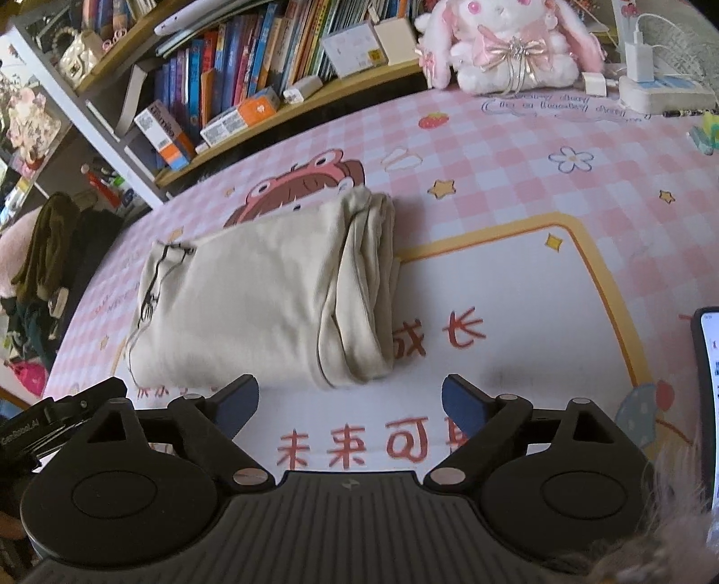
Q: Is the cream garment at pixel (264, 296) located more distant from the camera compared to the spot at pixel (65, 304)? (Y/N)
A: N
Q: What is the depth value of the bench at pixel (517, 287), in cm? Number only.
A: 20.6
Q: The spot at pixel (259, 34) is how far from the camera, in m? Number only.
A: 0.409
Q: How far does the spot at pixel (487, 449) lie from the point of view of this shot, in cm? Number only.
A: 6.4
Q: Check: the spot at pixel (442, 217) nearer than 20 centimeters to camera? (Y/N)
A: N
